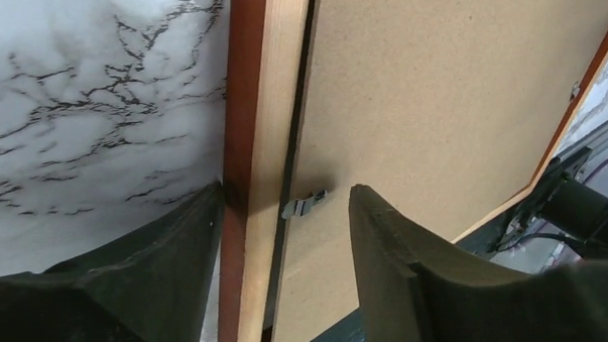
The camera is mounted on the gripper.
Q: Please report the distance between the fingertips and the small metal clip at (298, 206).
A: The gap from the gripper tips to the small metal clip at (298, 206) is around 0.8 centimeters.
